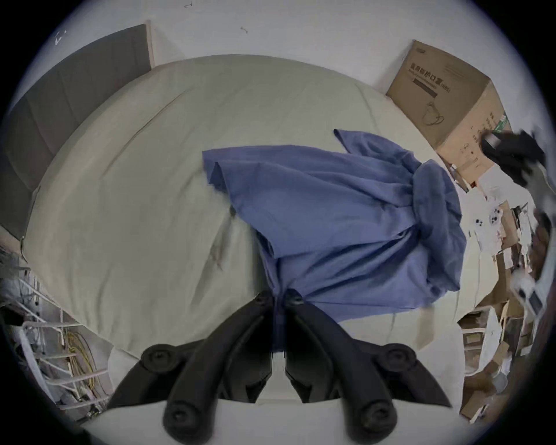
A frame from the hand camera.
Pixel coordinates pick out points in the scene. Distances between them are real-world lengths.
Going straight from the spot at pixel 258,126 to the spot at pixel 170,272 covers 24cm.
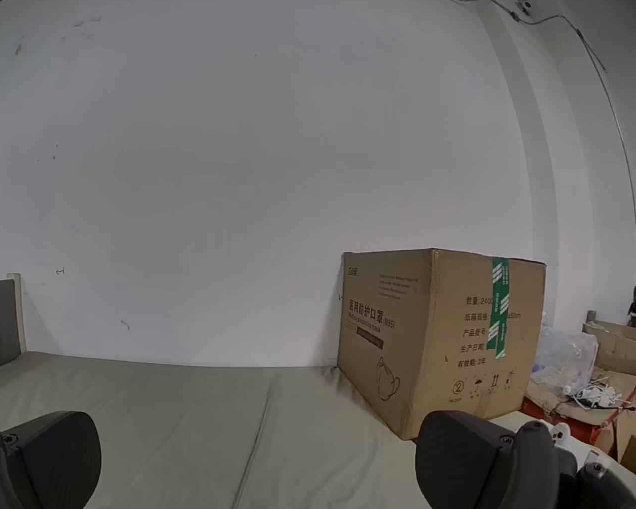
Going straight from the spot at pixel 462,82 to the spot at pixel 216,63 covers 140cm.
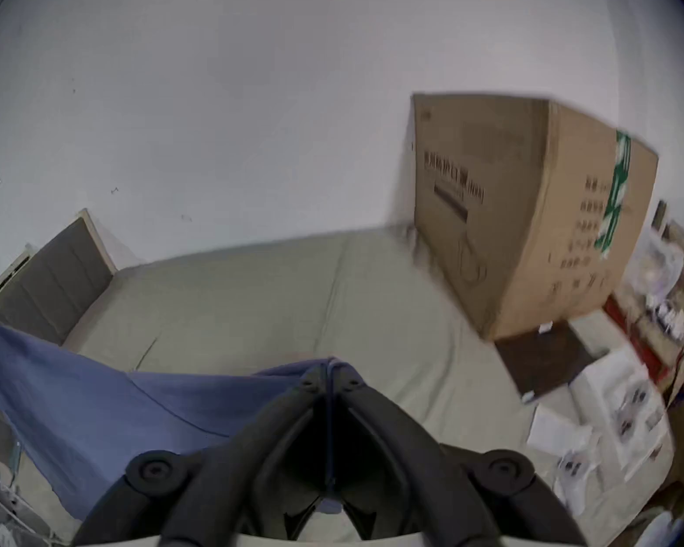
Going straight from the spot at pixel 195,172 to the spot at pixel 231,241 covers 32cm.
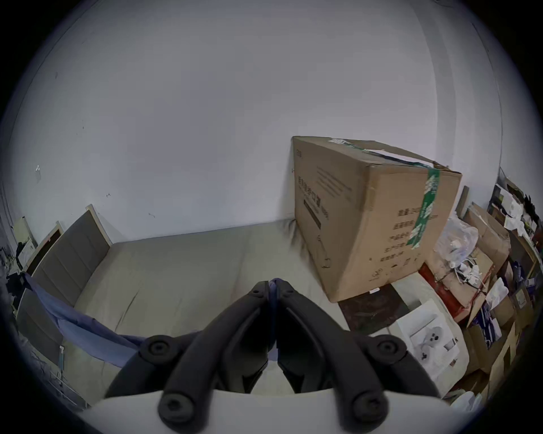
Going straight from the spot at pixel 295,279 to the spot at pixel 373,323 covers 35cm.
